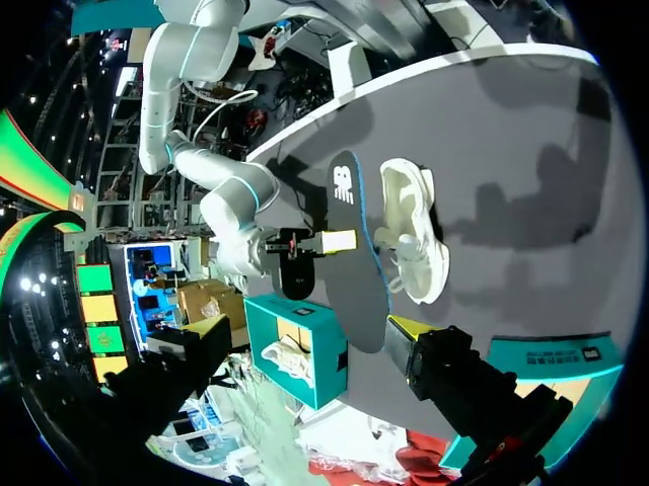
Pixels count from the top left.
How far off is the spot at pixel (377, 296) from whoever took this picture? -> 225 millimeters
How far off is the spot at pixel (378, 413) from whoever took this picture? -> 491 millimeters
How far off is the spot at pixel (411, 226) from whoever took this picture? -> 438 millimeters
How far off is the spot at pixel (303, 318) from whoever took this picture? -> 551 millimeters
